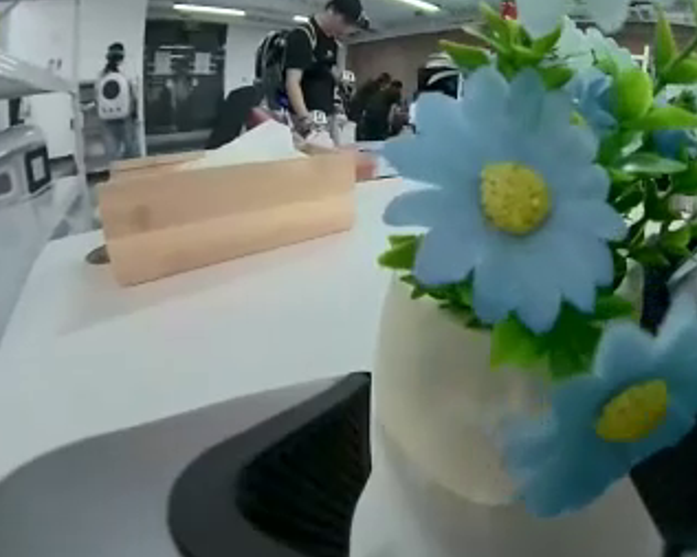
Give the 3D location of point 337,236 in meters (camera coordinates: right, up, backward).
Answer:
(-0.012, 0.042, -0.356)

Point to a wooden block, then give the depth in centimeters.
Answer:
(227,210), 29.5 centimeters

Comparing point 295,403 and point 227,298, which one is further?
point 227,298

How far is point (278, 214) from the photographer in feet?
1.053

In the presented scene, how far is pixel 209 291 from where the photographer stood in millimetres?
273

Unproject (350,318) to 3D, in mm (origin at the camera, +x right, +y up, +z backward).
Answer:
(1, -26, -234)

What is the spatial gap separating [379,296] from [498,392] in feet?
0.513

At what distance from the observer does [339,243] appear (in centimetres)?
34.1

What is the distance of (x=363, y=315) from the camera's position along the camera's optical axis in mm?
234

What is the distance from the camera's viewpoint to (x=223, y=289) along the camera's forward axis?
275mm

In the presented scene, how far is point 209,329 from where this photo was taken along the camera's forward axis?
0.764 ft

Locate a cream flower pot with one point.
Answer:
[491, 553]

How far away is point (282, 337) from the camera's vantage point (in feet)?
0.727

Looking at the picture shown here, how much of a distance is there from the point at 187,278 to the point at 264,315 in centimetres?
9.3

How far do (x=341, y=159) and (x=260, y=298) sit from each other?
15.7 centimetres

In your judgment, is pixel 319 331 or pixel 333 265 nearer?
pixel 319 331

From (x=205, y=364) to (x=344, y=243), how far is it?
0.178 m

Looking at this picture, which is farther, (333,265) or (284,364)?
(333,265)

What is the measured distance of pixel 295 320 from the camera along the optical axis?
236 mm
